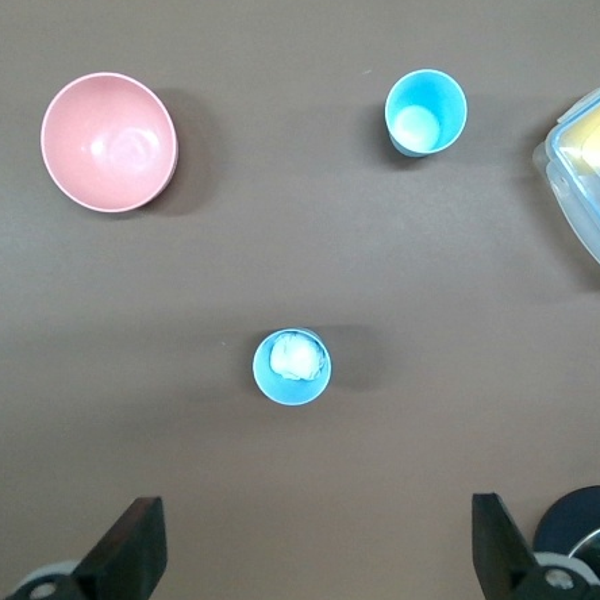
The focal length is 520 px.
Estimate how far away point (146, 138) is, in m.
0.55
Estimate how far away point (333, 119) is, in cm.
56.2
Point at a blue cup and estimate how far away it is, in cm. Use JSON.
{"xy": [425, 107], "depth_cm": 55.6}
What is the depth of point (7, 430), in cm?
60.4
